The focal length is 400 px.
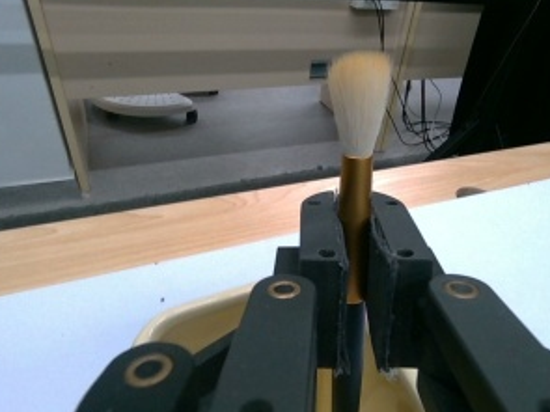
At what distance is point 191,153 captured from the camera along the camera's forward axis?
158.6cm

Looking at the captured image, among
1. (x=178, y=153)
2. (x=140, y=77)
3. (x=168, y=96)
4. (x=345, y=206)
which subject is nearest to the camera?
(x=345, y=206)

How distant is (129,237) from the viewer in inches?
14.00

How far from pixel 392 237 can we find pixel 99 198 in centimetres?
137.4

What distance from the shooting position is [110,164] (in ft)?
4.89

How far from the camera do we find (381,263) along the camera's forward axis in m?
0.08

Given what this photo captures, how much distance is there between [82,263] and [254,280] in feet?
0.46

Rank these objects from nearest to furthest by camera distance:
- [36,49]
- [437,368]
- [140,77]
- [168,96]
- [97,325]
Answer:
[437,368]
[97,325]
[36,49]
[140,77]
[168,96]

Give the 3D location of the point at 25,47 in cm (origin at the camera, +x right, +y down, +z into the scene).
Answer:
(-62.7, -40.0, 105.9)

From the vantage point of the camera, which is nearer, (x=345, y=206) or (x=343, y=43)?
(x=345, y=206)

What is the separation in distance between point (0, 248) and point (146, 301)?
147mm

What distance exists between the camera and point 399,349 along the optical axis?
0.267ft

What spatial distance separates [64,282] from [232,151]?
1351 mm

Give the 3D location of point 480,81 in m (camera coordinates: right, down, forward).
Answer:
(0.705, -0.430, 1.327)

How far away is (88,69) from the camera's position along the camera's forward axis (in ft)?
3.87

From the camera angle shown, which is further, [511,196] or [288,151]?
[288,151]

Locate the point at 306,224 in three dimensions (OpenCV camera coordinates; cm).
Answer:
(0.7, 0.4, 9.3)

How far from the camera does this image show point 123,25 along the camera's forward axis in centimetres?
113.7

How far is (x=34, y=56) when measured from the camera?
1.08 meters

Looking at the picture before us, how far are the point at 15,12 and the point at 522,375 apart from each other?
1.26m

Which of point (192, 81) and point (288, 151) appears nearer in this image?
point (192, 81)

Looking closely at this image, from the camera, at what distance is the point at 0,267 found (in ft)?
1.05

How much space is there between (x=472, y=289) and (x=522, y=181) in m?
0.48
